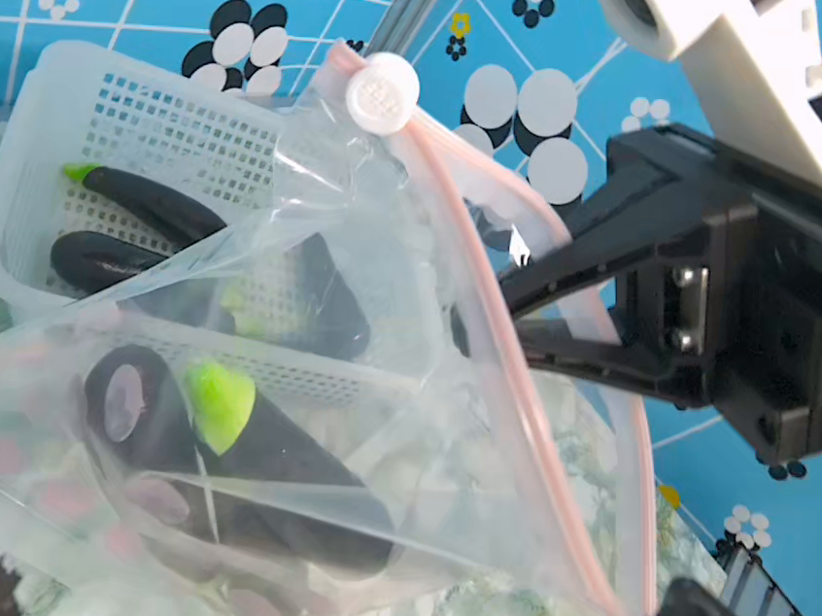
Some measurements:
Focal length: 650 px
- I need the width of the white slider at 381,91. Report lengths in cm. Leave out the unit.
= 1.6
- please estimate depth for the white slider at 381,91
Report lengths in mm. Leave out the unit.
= 151
